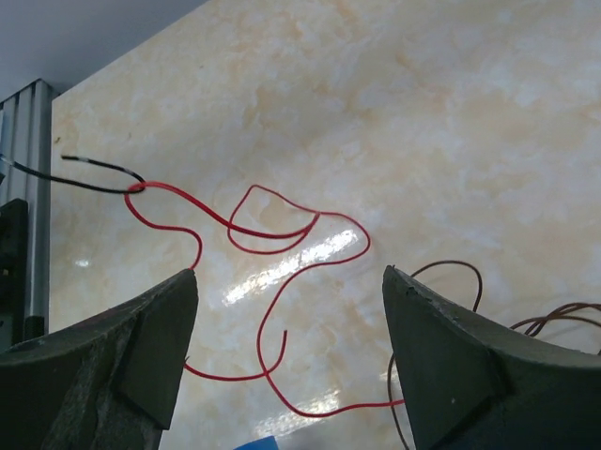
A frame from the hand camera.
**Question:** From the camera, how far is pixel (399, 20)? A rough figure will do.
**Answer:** 331 millimeters

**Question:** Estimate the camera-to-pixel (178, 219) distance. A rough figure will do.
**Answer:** 333 millimeters

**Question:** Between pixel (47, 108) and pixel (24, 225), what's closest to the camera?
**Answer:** pixel (24, 225)

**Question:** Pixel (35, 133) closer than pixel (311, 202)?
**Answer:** nope

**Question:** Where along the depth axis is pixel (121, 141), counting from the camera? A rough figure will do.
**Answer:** 405 millimeters

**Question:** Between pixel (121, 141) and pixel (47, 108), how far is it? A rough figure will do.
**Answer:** 188 millimeters

